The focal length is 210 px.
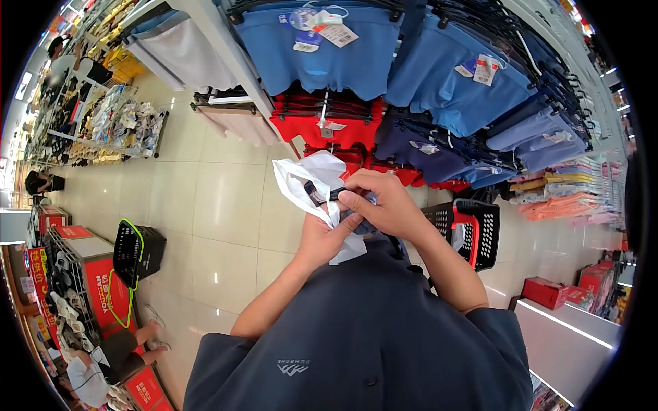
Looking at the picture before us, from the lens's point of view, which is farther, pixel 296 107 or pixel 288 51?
pixel 296 107

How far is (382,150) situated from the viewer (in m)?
0.858

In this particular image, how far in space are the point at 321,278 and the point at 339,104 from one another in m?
0.479

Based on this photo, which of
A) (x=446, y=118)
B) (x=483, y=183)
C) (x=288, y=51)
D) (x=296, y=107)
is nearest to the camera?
(x=288, y=51)

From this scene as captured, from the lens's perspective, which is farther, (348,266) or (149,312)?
(149,312)

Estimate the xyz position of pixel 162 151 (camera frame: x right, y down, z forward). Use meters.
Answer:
(-1.432, -0.476, 1.488)

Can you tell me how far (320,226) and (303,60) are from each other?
13.14 inches

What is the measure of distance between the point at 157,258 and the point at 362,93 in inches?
75.16

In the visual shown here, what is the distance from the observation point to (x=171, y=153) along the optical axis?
59.01 inches

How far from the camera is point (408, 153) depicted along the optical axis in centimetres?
75.7

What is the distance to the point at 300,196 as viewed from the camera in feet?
1.094

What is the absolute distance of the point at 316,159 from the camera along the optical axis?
1.625 ft

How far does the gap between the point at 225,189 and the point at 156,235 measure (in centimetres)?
71.6

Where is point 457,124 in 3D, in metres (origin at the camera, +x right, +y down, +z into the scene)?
(0.404, -0.234, 0.491)

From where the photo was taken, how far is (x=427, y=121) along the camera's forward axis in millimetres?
575

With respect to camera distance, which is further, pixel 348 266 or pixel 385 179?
pixel 348 266

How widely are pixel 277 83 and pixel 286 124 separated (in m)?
0.203

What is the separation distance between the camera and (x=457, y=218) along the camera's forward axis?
30.58 inches

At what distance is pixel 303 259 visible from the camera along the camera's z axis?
1.043 ft

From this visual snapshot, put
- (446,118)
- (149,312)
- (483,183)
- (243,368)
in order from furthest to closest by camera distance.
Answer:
(149,312) → (483,183) → (446,118) → (243,368)

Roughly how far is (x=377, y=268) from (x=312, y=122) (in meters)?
0.482

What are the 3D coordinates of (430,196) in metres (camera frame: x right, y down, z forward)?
(0.805, -0.054, 1.386)

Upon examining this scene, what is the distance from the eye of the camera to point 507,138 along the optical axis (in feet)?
1.501
